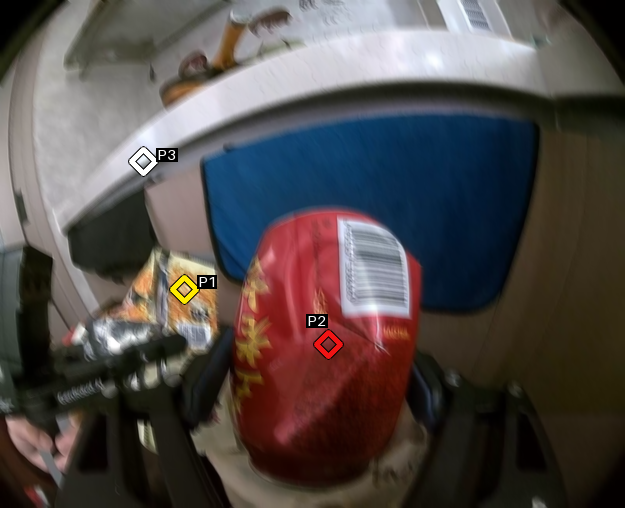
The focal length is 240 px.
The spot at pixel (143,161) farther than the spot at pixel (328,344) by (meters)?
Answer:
0.180 metres, approximately.
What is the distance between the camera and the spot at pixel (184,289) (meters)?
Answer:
It's about 0.181 metres away.
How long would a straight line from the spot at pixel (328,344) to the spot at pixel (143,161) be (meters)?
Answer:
It comes to 0.351 metres.
